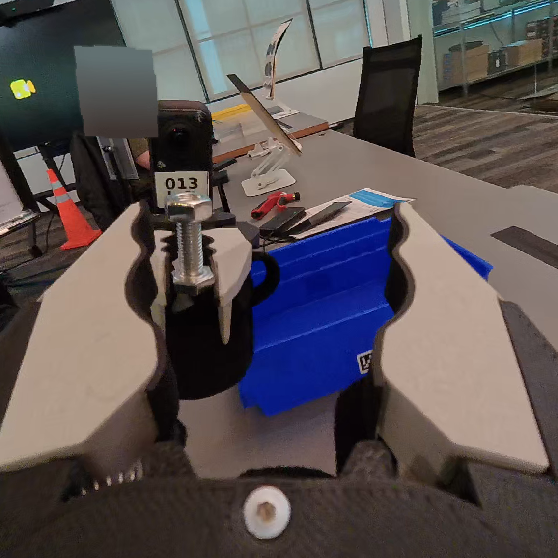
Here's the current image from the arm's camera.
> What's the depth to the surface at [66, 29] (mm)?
The camera is 2995 mm from the surface at [66, 29].
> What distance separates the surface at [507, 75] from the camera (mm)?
Roughly 4786 mm from the viewpoint.
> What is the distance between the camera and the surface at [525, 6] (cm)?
I'd estimate 434.4 cm.
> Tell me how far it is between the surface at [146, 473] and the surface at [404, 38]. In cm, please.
It's about 571.7 cm.
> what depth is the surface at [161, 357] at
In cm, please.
It's roughly 7.6 cm from the lens.
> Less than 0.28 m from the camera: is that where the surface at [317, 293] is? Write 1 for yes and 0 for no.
0
